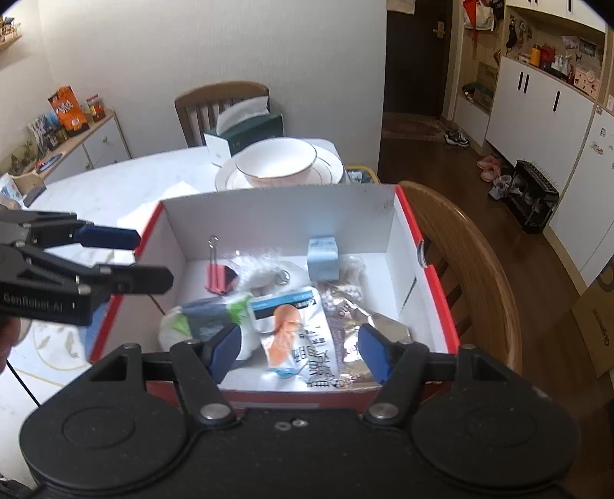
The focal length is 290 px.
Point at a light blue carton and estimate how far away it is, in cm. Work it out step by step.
Location: (323, 259)
Endpoints: (307, 260), (339, 258)
Apparent size = √((339 - 307)² + (260 - 258)²) = 32 px
True size ≈ 3.1 cm
Distance = focal length · true size / apparent size = 290 · 3.1 / 32 = 28.1 cm
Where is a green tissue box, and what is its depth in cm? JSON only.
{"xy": [250, 132], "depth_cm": 51.2}
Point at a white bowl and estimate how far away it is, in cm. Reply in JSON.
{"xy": [276, 161], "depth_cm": 42.2}
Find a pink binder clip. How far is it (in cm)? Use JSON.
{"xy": [217, 276], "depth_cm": 31.4}
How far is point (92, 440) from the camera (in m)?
0.037
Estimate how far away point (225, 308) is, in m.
0.264
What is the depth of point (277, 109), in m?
1.161
